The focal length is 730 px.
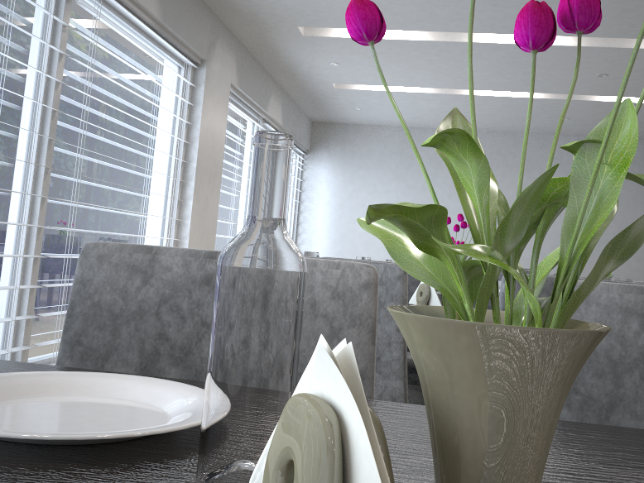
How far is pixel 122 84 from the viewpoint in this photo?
4104 mm

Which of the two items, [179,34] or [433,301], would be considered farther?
[179,34]

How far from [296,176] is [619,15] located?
537 cm

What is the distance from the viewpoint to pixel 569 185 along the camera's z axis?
0.28 meters

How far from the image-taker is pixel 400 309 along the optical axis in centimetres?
31

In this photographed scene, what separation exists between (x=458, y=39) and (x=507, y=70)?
2.96 feet

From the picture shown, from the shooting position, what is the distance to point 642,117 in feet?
25.1

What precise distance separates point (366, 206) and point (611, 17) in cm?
496

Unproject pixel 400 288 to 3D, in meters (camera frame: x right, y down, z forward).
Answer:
(0.16, 0.09, 1.48)

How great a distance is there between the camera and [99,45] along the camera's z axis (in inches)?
151

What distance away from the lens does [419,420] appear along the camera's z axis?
0.62m

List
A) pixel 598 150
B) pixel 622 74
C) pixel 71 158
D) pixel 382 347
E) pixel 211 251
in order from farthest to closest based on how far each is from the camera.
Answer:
pixel 622 74 → pixel 71 158 → pixel 382 347 → pixel 211 251 → pixel 598 150

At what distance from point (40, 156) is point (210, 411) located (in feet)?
11.1

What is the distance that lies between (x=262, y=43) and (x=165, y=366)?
5513 mm

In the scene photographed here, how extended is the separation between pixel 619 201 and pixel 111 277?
891 centimetres

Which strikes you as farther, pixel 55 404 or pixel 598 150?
pixel 55 404

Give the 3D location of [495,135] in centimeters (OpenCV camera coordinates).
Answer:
(220, -135, 915)

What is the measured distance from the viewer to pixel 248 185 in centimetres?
735

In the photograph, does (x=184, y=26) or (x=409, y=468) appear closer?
(x=409, y=468)

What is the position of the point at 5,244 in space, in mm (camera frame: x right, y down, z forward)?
(-1442, 10, 3390)

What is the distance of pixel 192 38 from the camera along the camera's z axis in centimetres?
498

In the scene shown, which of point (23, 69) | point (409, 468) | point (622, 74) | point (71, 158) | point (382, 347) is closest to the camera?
point (409, 468)

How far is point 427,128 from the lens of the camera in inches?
366
